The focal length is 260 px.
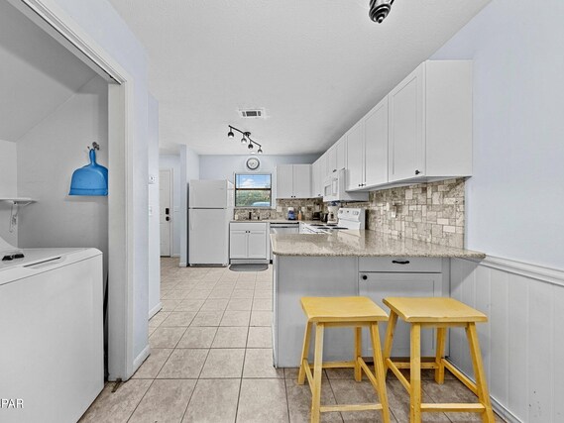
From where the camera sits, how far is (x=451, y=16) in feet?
5.87

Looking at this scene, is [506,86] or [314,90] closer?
[506,86]

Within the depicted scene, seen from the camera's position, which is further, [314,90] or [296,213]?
[296,213]

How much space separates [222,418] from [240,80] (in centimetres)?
270

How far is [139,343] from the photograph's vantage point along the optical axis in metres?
1.95

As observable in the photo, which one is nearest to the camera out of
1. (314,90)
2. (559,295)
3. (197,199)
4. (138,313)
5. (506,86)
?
(559,295)

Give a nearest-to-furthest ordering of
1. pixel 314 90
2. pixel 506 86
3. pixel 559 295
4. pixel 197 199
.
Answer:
1. pixel 559 295
2. pixel 506 86
3. pixel 314 90
4. pixel 197 199

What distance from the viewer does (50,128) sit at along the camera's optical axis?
181 centimetres

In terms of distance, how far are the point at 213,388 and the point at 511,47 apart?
273 cm

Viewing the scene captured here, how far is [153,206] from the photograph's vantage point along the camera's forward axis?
3009 mm

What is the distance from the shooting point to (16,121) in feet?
5.51

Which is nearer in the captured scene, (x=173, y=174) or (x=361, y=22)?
(x=361, y=22)

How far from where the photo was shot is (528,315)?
1428 millimetres

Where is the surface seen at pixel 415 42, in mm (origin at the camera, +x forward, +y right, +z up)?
(2051, 1006, 1284)

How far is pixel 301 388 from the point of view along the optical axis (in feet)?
5.74

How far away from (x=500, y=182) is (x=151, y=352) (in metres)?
2.76

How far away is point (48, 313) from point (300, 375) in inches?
58.3

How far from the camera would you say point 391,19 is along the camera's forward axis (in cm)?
179

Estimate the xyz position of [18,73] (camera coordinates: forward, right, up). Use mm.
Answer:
(1490, -1567, 818)

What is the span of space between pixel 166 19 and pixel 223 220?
3861mm

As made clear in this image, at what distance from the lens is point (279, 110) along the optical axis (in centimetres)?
335

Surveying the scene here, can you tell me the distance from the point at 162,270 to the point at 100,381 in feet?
11.3

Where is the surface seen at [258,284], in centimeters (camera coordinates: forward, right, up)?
(408, -38, -114)
